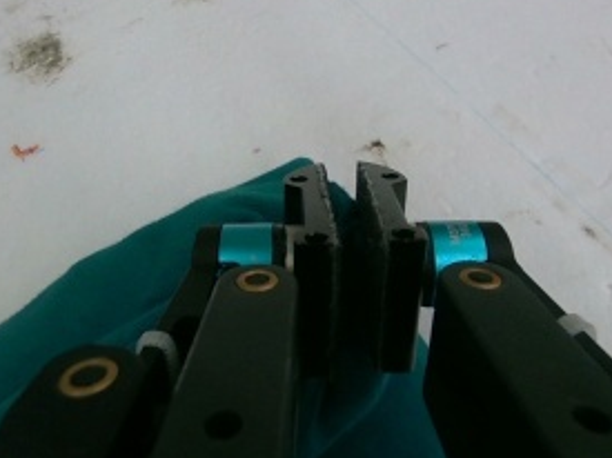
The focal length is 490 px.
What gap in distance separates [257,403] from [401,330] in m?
0.047

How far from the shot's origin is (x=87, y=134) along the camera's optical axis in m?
0.191

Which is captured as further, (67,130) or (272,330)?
(67,130)

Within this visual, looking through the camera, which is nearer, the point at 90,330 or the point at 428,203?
the point at 90,330

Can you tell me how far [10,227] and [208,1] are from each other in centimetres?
13.2

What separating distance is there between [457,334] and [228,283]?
35 mm

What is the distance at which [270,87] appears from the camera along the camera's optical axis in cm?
19.4

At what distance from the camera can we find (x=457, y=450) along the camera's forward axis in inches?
2.87

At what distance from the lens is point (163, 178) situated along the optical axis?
177mm

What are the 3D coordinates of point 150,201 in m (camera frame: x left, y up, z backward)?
(0.056, 0.010, -0.173)

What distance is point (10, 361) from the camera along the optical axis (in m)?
0.134

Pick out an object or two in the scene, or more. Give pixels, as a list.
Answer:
- teal cloth (107, 334)

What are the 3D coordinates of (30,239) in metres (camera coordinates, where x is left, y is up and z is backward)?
(0.098, -0.004, -0.170)

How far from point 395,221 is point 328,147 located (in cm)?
8.9

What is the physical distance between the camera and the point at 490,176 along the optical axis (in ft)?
0.545

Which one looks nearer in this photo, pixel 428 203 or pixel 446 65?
pixel 428 203

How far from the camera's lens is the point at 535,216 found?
0.157m

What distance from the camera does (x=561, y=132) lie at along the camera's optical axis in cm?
17.2
